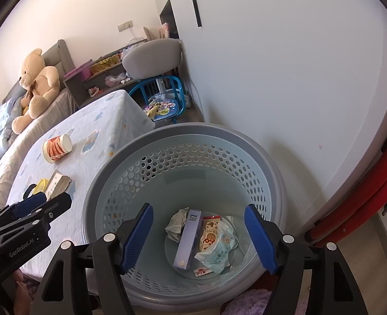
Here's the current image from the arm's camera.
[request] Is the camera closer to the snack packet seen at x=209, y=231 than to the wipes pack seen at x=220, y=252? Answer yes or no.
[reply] No.
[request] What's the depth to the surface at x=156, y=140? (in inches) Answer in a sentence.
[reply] From the lens, the surface at x=156, y=140 is about 10.7 in away.
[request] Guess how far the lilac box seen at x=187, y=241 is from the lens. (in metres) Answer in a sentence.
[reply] The lilac box seen at x=187, y=241 appears at a camera distance of 0.327 m.
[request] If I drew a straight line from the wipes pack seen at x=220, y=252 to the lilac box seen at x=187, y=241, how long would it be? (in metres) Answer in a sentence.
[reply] distance from the wipes pack seen at x=220, y=252 to the lilac box seen at x=187, y=241 is roughly 0.078 m
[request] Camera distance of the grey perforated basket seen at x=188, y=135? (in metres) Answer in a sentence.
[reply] Looking through the camera, the grey perforated basket seen at x=188, y=135 is about 0.271 m away.
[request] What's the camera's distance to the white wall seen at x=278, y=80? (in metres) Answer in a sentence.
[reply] The white wall seen at x=278, y=80 is at a depth of 0.201 m.
